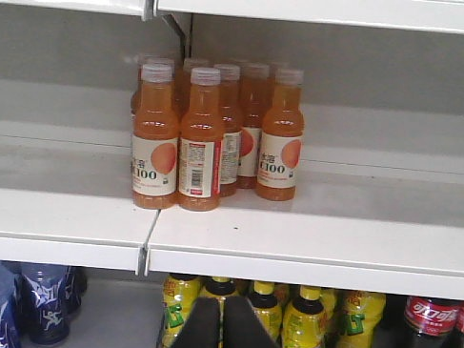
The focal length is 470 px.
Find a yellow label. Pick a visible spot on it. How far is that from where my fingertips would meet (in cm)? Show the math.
Where the fingertips would meet: pixel (218, 332), depth ≈ 12.0 cm
Yellow label: pixel (302, 329), depth ≈ 70.4 cm
Forward = object depth − fingertip depth = 70.4 − 12.0 = 58.4 cm
Right of the fingertips ≈ 12.5 cm
Down from the fingertips ≈ 14.1 cm
Distance = √(forward² + right² + down²) = √(58.4² + 12.5² + 14.1²) = 61.4 cm
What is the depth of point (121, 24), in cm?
80.7
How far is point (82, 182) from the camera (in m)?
0.759
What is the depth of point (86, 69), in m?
0.841
